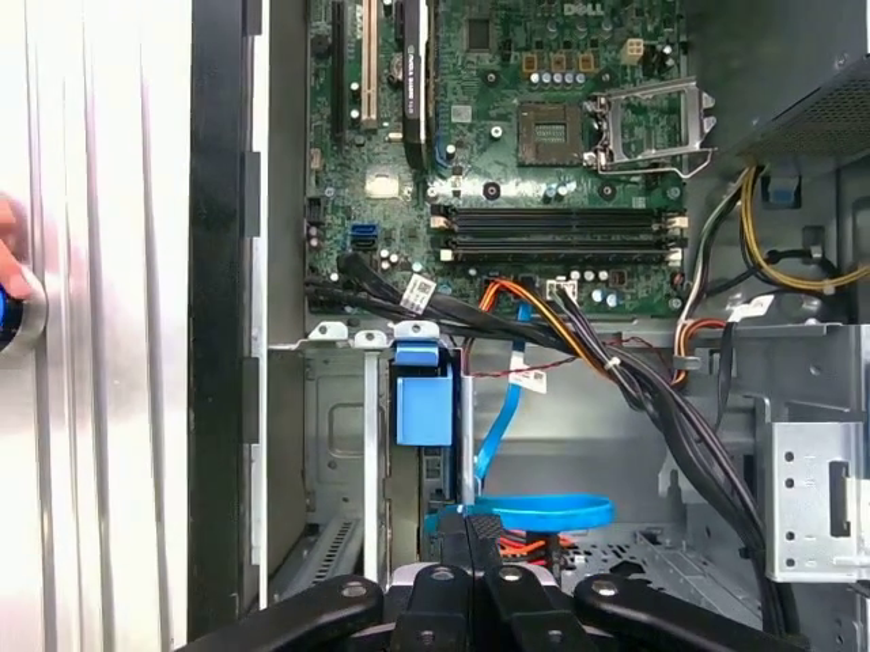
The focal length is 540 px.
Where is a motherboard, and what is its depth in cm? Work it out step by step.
Location: (487, 135)
Opposite edges: (310, 151), (670, 159)
Size in pixels = √((670 - 310)² + (159 - 151)²) = 360 px
Physical size ≈ 23.0 cm
Depth = focal length · physical size / size in pixels = 540 · 23.0 / 360 = 34.5 cm
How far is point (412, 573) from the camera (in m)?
0.124
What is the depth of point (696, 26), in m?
0.341
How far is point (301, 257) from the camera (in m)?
0.337
